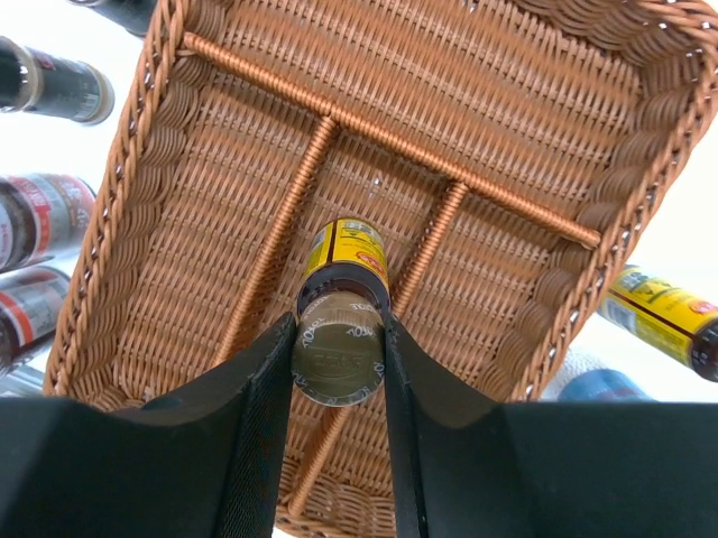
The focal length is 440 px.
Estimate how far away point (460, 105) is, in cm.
28.4
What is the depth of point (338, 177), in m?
0.30
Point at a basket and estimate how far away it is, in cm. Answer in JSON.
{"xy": [509, 139], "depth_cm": 28.8}
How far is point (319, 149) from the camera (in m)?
0.25
